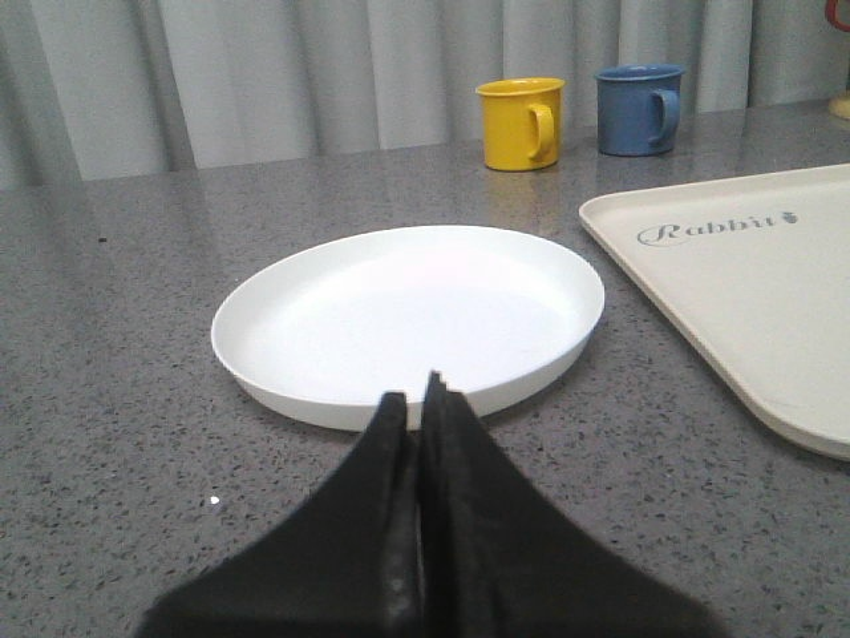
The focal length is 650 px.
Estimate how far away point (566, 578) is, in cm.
6.4
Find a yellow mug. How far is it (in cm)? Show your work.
Pixel: (521, 106)
Edges: (484, 127), (559, 121)
Span in the image = √((559 - 484)² + (127 - 121)²) = 75 px
Physical span ≈ 6.7 cm
Depth = focal length × physical span / span in the image = 650 × 6.7 / 75 = 58.1 cm
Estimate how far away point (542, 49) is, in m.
0.679
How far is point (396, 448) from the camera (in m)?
0.098
